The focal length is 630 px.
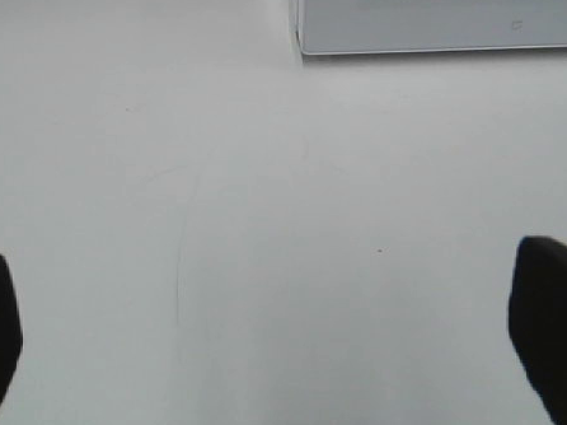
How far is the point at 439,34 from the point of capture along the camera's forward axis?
20.45 inches

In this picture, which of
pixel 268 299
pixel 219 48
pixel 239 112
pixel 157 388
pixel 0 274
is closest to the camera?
pixel 0 274

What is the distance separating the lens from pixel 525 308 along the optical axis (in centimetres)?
12.1

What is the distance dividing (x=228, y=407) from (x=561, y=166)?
29.7 centimetres

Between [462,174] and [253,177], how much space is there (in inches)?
6.05

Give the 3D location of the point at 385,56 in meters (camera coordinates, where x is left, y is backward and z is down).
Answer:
(-0.090, -0.545, -0.137)

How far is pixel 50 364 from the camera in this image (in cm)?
37.9

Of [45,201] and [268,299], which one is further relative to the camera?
[45,201]

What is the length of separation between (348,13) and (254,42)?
10.0cm

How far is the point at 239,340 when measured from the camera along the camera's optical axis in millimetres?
389

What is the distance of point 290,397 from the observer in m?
0.370

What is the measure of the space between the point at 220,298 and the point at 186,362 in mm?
45

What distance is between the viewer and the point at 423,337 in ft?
1.286

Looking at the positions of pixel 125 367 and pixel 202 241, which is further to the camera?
pixel 202 241

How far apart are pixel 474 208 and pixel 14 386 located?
1.042 ft

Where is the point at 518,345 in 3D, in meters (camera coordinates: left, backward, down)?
(-0.045, -0.125, 0.025)

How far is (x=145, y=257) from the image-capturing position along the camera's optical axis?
423 millimetres

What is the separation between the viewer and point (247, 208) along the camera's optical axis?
1.468 feet

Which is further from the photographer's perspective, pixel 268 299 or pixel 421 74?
pixel 421 74

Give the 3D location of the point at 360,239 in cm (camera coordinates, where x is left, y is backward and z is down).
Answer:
(-5.2, -43.3, 1.8)

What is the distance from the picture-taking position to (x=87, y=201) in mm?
449

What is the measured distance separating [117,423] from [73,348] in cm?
5.5

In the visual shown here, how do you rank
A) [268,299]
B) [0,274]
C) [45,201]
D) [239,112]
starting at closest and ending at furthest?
[0,274] < [268,299] < [45,201] < [239,112]
